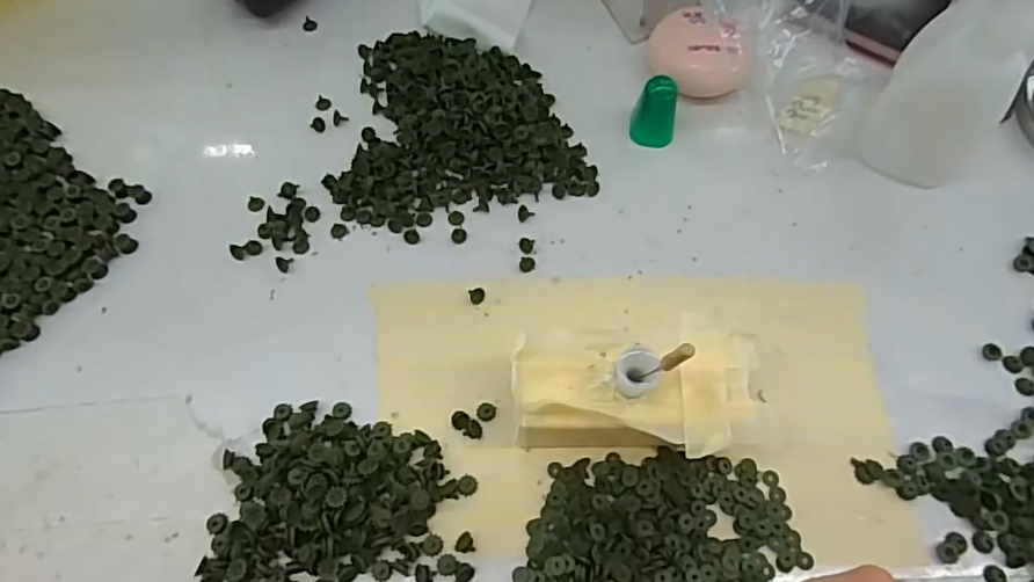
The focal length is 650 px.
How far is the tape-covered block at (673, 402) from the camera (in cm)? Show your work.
Edge pixels: (518, 441), (770, 409)
True size ≈ 9.1 cm
Size in the image = √((770 − 518)² + (441 − 409)²) = 254 px
Distance from the camera = focal length × true size / size in the image = 650 × 9.1 / 254 = 23.3 cm
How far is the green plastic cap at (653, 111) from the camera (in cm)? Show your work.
Edge pixels: (658, 74), (650, 147)
True size ≈ 3.3 cm
Size in the image = √((658 − 650)² + (147 − 74)²) = 73 px
Distance from the camera = focal length × true size / size in the image = 650 × 3.3 / 73 = 29.4 cm
